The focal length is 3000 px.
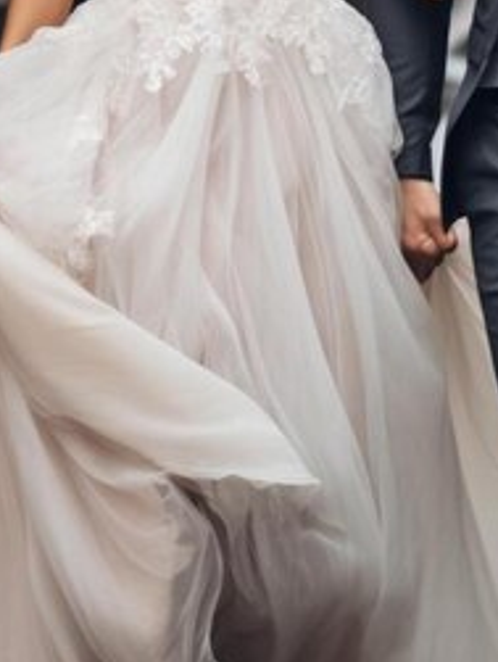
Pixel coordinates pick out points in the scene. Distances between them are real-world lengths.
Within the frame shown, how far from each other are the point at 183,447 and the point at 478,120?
0.66 m

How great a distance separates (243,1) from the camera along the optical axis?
444cm

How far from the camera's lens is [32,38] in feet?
14.5

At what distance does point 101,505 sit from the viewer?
13.4 feet

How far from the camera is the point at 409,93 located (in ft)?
14.2

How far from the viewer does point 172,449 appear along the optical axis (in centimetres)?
402

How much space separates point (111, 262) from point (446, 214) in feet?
1.67

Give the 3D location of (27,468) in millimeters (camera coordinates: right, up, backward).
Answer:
(-301, -186, -4097)

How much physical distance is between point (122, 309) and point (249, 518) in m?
0.35

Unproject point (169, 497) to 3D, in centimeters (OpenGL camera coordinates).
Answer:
(-11, -22, -402)

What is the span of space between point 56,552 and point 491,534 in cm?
88

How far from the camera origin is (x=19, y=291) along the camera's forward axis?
409 cm

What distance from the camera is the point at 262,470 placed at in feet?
13.2

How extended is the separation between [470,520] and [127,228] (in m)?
0.74

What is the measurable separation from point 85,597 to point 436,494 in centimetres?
65

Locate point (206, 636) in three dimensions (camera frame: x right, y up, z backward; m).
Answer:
(-0.06, -0.41, -4.07)

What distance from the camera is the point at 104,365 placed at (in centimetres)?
405

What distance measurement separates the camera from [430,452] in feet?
14.5
